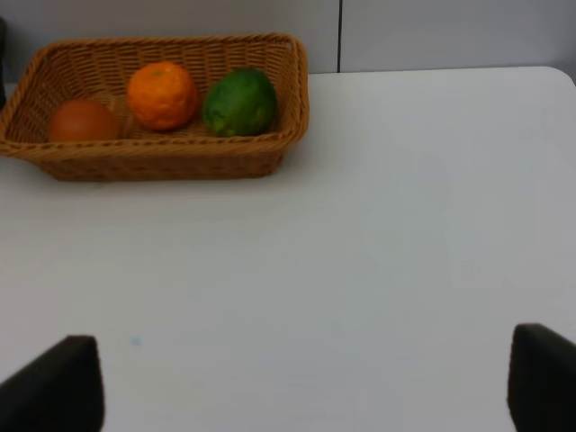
distance camera the spot at pixel (491, 155)
In millimetres, please.
548 millimetres
From the camera's point of view, is the spot at pixel (135, 245) more than 990 millimetres away? Yes or no?
no
I'm trying to figure out if the spot at pixel (148, 387) or the spot at pixel (123, 260) is closer to the camera. Which?
the spot at pixel (148, 387)
What distance is the spot at pixel (401, 118) from the camera at? In millimetres, please.
595 millimetres
